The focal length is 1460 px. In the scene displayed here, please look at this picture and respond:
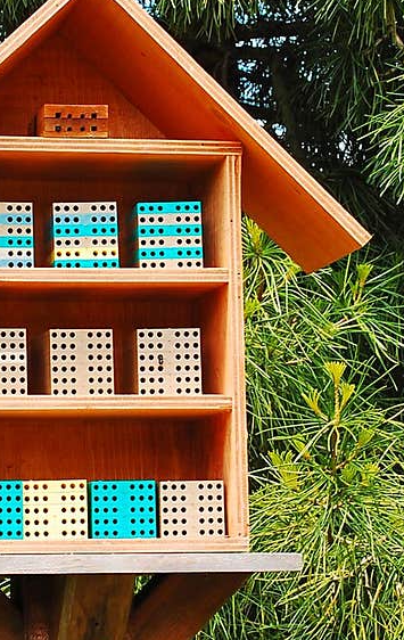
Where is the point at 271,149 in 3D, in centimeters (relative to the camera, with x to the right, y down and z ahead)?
(11, -28, 245)

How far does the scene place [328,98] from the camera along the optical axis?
400 cm

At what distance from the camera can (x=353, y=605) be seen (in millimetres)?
3317

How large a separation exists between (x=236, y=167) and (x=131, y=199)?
262 millimetres

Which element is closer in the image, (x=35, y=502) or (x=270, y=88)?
(x=35, y=502)

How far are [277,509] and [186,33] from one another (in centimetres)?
136

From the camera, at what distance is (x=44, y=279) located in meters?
2.32

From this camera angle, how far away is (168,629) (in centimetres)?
247

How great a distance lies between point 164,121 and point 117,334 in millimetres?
388

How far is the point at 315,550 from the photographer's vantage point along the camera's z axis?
324 cm

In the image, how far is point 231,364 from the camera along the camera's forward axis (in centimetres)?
241

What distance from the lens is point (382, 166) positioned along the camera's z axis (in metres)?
3.63

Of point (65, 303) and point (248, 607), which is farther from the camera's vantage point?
point (248, 607)

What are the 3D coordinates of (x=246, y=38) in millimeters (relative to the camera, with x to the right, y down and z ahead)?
(121, -781, 4104)

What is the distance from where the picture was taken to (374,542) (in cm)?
322

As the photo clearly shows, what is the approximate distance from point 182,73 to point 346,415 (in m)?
1.29

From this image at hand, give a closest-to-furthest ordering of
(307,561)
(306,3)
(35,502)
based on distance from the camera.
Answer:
1. (35,502)
2. (307,561)
3. (306,3)

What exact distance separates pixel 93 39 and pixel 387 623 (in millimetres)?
1501

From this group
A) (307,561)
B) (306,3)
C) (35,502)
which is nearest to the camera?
(35,502)

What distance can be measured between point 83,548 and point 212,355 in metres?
0.44

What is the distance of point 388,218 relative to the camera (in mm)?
4092

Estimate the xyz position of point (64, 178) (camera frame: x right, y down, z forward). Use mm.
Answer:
(-244, -251, 2586)

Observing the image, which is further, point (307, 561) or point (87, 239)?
point (307, 561)
